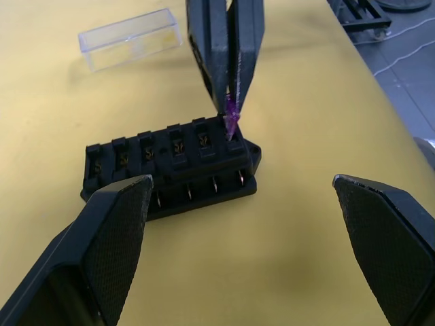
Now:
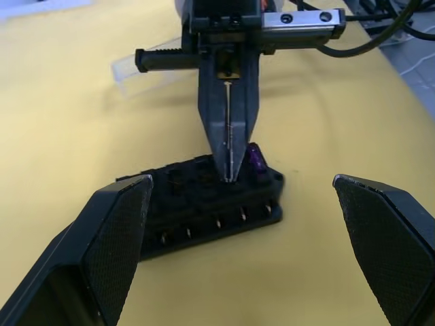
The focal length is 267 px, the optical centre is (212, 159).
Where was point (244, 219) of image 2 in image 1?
[216, 190]
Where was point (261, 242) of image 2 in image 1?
[233, 215]
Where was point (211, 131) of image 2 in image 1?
moved
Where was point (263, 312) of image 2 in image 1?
[234, 285]
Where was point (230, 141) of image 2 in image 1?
moved
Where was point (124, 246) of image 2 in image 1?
on the gripper
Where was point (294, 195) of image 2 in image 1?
[268, 168]
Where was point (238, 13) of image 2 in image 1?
out of view
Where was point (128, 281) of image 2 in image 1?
on the gripper
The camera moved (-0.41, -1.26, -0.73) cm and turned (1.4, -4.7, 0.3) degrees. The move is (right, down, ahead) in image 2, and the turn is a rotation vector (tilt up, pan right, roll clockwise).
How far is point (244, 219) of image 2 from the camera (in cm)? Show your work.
In image 1: (216, 190)
Lens distortion: small
Corrected for the turn = (216, 190) rotated by (-1.4, 4.7, -0.3) degrees = (238, 197)
Parallax in y = 197 - 219 = -22 px
Pixels from centre = 197 - 159 = 38 px
Depth = (focal length * move down - pixels from centre * move ahead) / parallax = (267 * (-1.26) - 38 * (-0.73)) / (-22) = (-336.42 - (-27.74)) / (-22) = -308.68 / (-22) = 14.0 cm
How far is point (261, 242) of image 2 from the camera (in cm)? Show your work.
In image 1: (233, 215)
Lens distortion: small
Corrected for the turn = (233, 215) rotated by (-1.4, 4.7, -0.3) degrees = (256, 222)
Parallax in y = 222 - 242 = -20 px
Pixels from centre = 222 - 159 = 63 px
Depth = (focal length * move down - pixels from centre * move ahead) / parallax = (267 * (-1.26) - 63 * (-0.73)) / (-20) = (-336.42 - (-45.99)) / (-20) = -290.43 / (-20) = 14.5 cm
